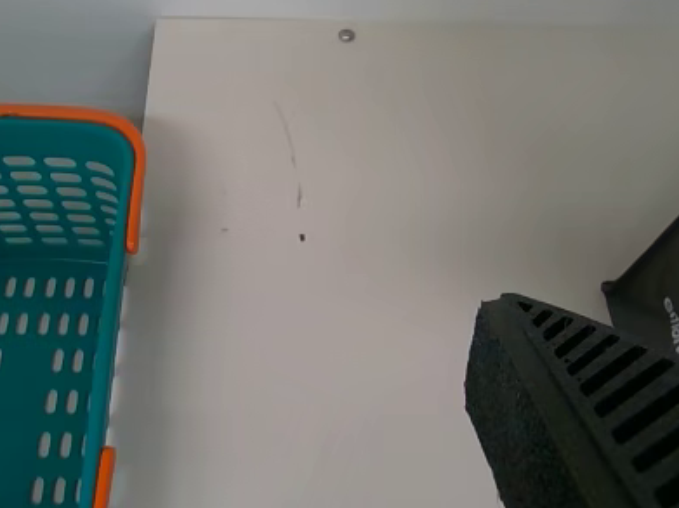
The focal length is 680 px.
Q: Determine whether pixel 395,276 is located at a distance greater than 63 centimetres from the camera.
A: nope
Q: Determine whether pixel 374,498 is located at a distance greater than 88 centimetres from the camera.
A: nope
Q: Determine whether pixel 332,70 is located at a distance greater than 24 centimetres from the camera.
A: yep
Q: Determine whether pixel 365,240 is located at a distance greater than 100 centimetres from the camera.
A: nope
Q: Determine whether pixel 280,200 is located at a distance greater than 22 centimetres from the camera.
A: yep
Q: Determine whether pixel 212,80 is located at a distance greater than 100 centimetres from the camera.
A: nope
